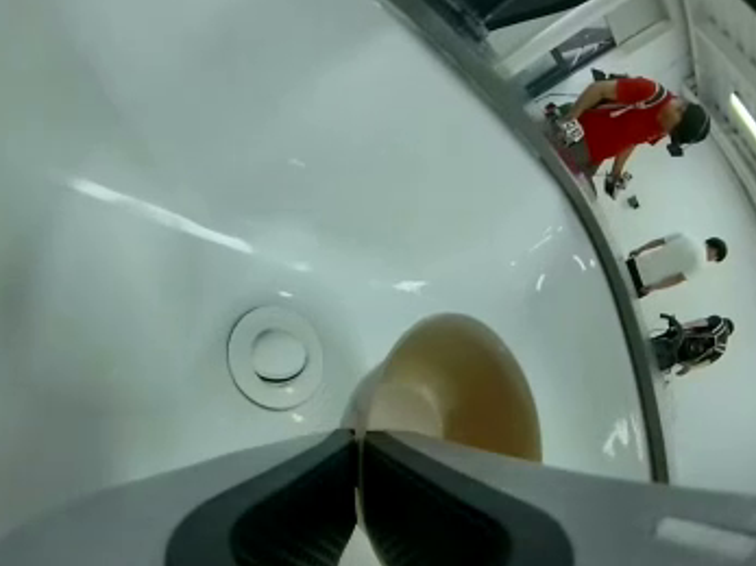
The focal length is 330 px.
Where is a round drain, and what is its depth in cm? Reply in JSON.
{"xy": [273, 349], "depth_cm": 17.3}
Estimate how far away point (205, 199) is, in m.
0.150
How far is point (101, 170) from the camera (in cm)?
12.0
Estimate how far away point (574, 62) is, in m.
3.243
